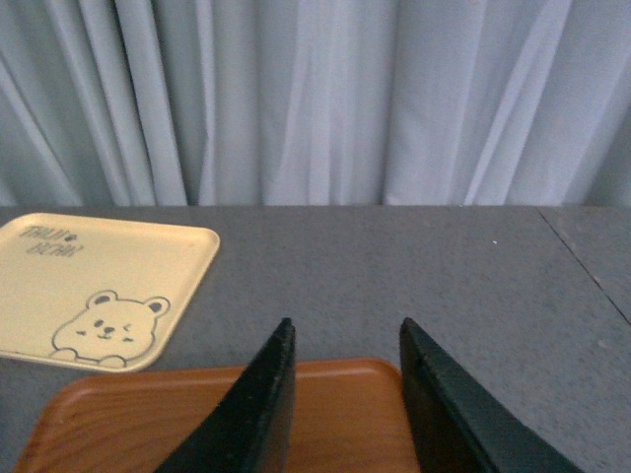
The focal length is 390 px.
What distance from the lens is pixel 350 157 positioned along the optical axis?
55.8 cm

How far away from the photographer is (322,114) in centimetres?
50.1

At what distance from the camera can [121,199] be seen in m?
0.59

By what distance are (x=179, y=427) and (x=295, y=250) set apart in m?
0.25

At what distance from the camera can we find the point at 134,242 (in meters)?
0.52

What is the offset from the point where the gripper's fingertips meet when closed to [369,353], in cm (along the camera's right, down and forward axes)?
(4.4, 8.6, 27.8)

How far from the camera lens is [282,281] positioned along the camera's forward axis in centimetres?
46.3

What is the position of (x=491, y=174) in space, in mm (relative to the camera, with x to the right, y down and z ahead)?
(248, -94, 552)

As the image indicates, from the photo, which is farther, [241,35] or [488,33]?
[241,35]

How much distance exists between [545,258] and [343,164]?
0.29m

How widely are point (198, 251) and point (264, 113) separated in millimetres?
198

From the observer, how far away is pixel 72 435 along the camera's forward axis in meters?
0.31

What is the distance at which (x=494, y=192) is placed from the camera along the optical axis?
0.57 meters

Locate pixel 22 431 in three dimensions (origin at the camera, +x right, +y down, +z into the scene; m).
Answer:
(-0.238, 0.154, 0.315)

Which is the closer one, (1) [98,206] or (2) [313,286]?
(2) [313,286]

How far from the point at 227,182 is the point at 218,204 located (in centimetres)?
4.2

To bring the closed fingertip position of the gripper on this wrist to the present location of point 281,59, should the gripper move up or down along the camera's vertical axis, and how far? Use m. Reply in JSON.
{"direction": "up", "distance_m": 0.235}

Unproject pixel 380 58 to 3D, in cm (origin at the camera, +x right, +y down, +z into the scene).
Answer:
(7.9, -22.6, 48.3)

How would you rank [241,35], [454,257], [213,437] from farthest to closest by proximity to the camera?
1. [454,257]
2. [241,35]
3. [213,437]

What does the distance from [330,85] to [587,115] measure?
12.85 inches

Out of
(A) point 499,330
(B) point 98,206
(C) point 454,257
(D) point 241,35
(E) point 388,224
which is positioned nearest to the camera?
(A) point 499,330

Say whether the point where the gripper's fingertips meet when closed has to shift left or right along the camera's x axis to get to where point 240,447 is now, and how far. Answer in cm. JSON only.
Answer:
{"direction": "left", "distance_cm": 1.9}

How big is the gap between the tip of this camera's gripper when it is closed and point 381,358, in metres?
0.28

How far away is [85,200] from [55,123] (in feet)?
0.40

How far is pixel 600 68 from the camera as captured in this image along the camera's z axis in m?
0.46

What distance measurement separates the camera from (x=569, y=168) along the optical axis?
54.4 cm

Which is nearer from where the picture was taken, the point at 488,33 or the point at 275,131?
the point at 488,33
